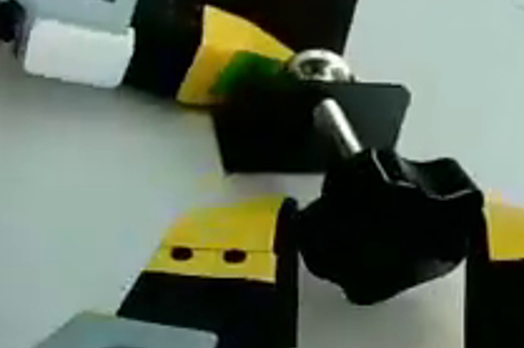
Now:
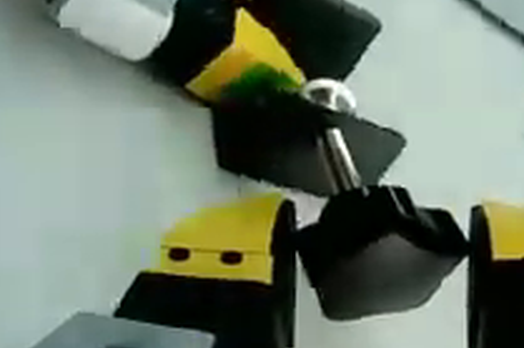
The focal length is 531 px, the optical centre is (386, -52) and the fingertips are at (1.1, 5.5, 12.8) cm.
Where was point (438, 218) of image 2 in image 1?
[439, 172]
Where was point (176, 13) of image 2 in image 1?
[136, 29]
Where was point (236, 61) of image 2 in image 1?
[213, 59]
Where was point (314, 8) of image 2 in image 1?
out of view
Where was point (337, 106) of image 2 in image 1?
[329, 75]
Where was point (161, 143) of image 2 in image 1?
[163, 161]
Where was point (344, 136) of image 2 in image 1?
[340, 104]
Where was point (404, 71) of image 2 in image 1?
[418, 21]
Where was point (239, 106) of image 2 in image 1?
[236, 101]
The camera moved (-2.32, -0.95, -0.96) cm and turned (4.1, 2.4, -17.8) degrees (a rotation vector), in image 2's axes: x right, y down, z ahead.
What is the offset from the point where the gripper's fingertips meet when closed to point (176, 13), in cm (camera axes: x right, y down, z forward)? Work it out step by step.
Same point in image 1: (136, 29)
Lens distortion: too large to triangulate
Depth ≈ 14.3 cm
Right of the camera ≈ -6.0 cm
Down from the camera ≈ 1.9 cm
From the fingertips = (right, down, depth) - fingertips = (-6.0, 1.9, 14.3) - (1.1, 5.5, 12.8) = (-7.1, -3.6, 1.5) cm
Between the fingers? no
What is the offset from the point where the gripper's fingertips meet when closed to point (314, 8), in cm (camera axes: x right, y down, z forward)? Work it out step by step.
Same point in image 1: out of view, so can't triangulate
Depth ≈ 18.3 cm
Right of the camera = (x - centre x) · depth / focal length = (314 - 386) · 18.3 / 531 = -2.5 cm
Down from the camera = (y - centre y) · depth / focal length = (8 - (-52)) · 18.3 / 531 = 2.1 cm
From the fingertips = (right, down, depth) - fingertips = (-2.5, 2.1, 18.3) - (1.1, 5.5, 12.8) = (-3.6, -3.4, 5.5) cm
Between the fingers? no
